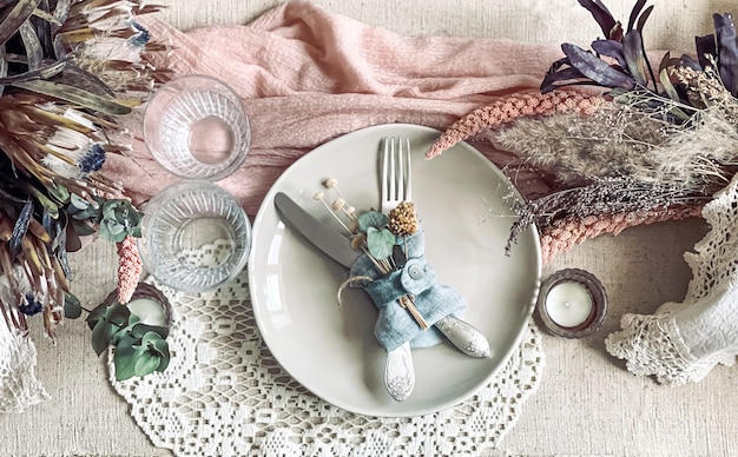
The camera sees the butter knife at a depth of 906 mm.
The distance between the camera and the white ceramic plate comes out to 923 mm.
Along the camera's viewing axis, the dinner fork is 919 mm out.
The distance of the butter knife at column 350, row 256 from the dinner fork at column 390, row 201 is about 55 mm.
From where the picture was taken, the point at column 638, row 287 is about 933 mm away.
